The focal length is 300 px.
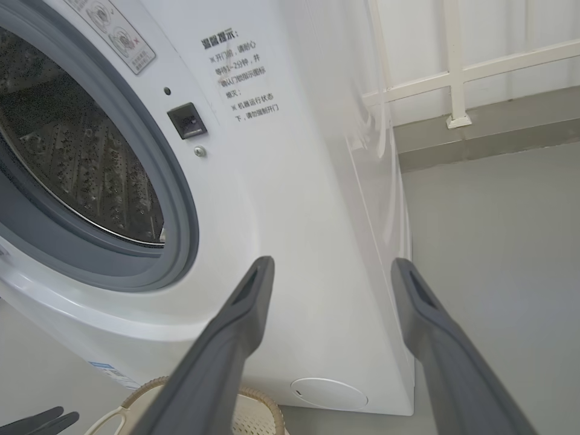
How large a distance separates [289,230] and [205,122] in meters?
0.091

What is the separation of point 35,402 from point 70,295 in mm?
476

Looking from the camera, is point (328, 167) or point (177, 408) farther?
point (328, 167)

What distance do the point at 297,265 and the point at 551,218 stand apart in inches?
22.97

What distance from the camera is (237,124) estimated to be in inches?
6.79

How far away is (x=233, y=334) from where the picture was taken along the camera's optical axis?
73mm

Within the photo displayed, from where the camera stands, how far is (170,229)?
10.79 inches

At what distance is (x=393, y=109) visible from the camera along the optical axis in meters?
0.837

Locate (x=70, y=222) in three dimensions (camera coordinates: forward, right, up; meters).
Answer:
(0.430, -0.297, -0.006)

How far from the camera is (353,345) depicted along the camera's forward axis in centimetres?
28.3

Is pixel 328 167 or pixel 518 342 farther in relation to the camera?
pixel 518 342

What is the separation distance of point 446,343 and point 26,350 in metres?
1.138

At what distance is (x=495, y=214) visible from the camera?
0.585 meters

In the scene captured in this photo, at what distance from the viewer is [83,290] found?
41.3 cm

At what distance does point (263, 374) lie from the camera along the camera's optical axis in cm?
38.2

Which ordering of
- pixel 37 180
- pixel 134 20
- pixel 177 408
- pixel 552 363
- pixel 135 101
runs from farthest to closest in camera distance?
pixel 37 180
pixel 552 363
pixel 135 101
pixel 134 20
pixel 177 408

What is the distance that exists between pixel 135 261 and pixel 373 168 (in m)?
0.308

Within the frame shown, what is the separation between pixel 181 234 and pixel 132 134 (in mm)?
94

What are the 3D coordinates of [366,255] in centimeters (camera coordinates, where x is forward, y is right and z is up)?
(22.2, 5.9, -2.9)

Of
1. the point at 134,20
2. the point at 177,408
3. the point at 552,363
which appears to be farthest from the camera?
the point at 552,363

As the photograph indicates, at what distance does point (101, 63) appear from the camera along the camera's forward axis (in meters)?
0.198

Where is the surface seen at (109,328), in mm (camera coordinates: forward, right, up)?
(425, -245, -152)
